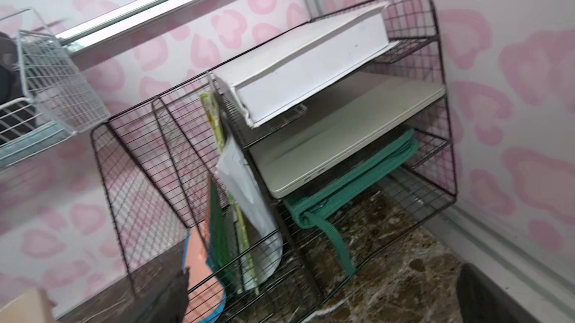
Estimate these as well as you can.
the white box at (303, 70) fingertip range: 0.184 m
